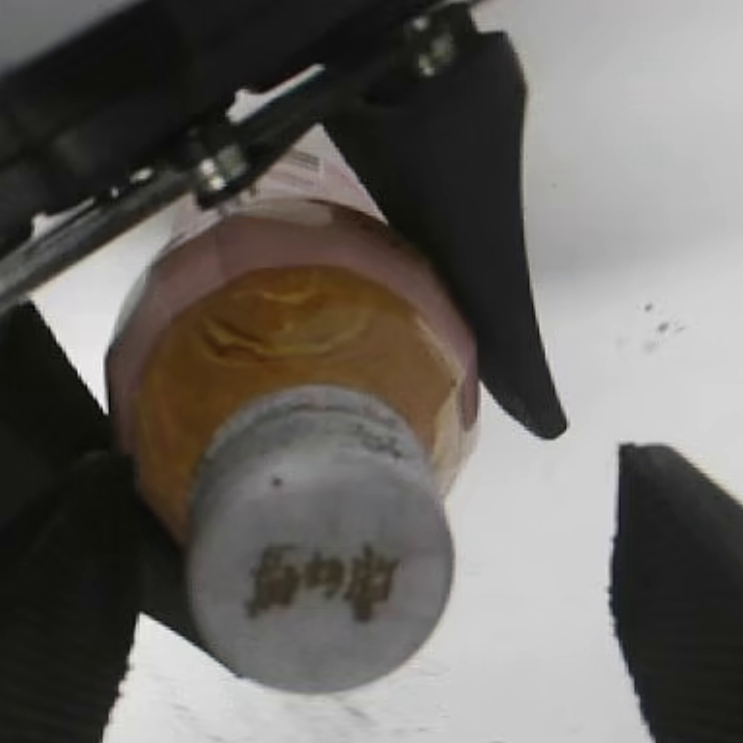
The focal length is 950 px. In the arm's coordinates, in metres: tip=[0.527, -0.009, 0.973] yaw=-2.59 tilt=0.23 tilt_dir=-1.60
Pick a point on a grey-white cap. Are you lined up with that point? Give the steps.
Grey-white cap: at (321, 563)
Where the gripper would land: (383, 524)
Error right in the picture ≈ -0.010 m
Error up in the picture ≈ 0.005 m, after correcting for the viewing angle (in raw pixels, the point is below the landing spot)
Picture right, in the arm's axes = (cos(yaw), sin(yaw)) = (cos(-2.59), sin(-2.59)) = (-0.852, -0.524)
Picture up, in the arm's axes = (-sin(yaw), cos(yaw)) = (0.524, -0.852)
Move = error right × picture right + error up × picture up = -0.010 × (-0.852, -0.524) + 0.005 × (0.524, -0.852) = (0.011, 0.001) m
Goal = tip + move = (0.527, -0.009) + (0.011, 0.001) = (0.538, -0.008) m
Distance to move = √(0.011² + 0.001²) = 0.011 m
Lined up (within 0.02 m)? 0.011 < 0.02, so yes
